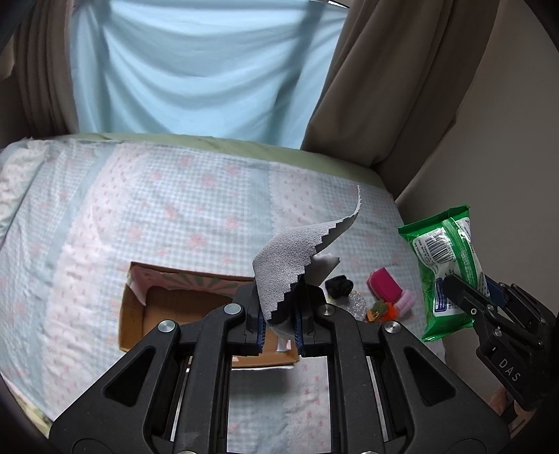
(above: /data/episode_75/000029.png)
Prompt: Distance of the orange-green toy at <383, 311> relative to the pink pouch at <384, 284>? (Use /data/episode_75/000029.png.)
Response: 8.3 centimetres.

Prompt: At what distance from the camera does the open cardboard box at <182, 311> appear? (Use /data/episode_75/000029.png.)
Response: 38.5 centimetres.

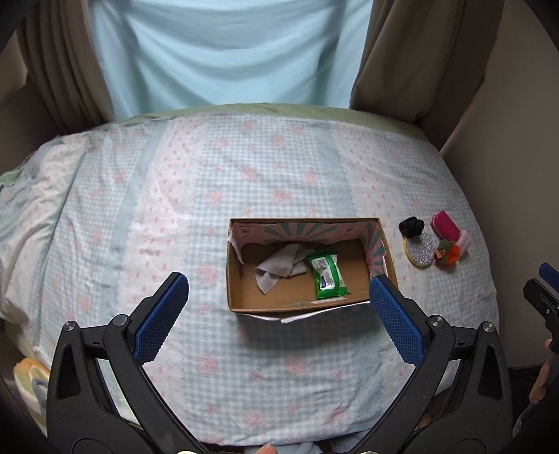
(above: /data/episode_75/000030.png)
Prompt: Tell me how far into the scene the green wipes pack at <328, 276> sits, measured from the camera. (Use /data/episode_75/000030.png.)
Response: 42.0 centimetres.

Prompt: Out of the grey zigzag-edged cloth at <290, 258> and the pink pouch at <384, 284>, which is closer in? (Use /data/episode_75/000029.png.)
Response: The grey zigzag-edged cloth.

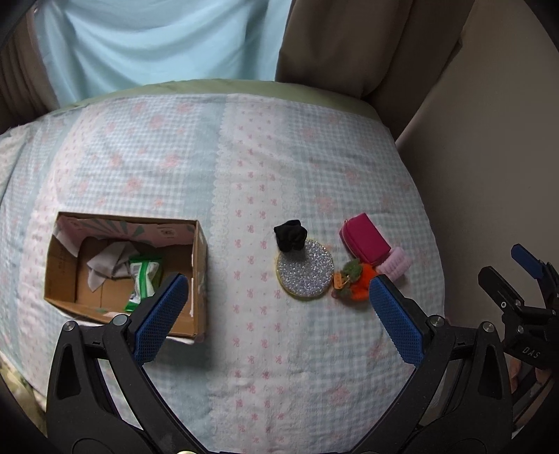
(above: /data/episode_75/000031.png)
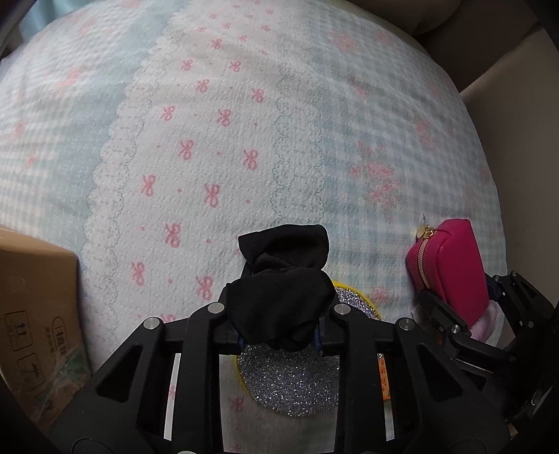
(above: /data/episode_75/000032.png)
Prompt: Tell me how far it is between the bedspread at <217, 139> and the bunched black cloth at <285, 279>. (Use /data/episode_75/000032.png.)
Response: 11.2 centimetres.

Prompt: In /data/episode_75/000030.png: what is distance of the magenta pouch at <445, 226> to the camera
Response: 50.6 centimetres.

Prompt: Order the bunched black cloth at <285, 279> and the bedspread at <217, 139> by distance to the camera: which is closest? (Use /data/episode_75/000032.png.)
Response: The bunched black cloth.

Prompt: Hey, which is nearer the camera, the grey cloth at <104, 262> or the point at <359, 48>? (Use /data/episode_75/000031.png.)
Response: The grey cloth at <104, 262>.

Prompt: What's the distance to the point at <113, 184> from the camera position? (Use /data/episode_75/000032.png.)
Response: 12.2 centimetres.

